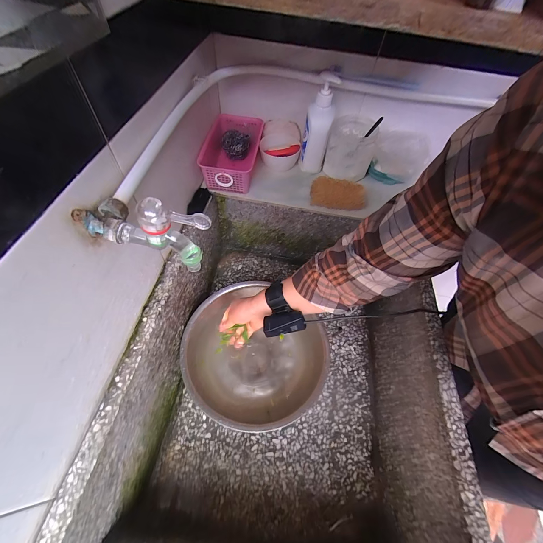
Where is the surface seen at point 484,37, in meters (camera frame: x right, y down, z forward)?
(0.255, -0.280, 0.305)

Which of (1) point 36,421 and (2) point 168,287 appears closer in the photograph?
(1) point 36,421

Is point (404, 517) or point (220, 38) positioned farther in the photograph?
point (220, 38)

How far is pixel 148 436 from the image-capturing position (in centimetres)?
43.0

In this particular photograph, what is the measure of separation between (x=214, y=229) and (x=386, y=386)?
1.669 ft

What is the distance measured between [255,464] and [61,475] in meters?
0.309

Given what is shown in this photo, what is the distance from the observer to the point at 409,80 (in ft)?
1.671

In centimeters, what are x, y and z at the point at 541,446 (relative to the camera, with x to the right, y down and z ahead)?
(22.3, 14.5, 21.1)

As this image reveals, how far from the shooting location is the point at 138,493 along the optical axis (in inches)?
16.39

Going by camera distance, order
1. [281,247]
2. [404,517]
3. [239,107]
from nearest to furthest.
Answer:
[404,517] → [239,107] → [281,247]

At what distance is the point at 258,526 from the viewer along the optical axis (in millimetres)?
434

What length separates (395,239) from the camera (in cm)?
29.1

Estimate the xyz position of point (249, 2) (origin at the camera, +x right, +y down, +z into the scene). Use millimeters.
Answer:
(-26, -317, 300)

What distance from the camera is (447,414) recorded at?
1.178 ft

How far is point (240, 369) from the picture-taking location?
552 millimetres

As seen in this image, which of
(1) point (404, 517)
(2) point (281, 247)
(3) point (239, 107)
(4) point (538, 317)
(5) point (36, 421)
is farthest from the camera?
(2) point (281, 247)

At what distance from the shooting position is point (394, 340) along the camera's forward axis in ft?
1.711

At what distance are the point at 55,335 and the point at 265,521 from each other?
0.456 m

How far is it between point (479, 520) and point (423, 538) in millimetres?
102

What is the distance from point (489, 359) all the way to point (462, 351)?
153mm

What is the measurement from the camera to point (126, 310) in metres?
0.368

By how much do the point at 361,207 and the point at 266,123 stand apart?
0.962 feet
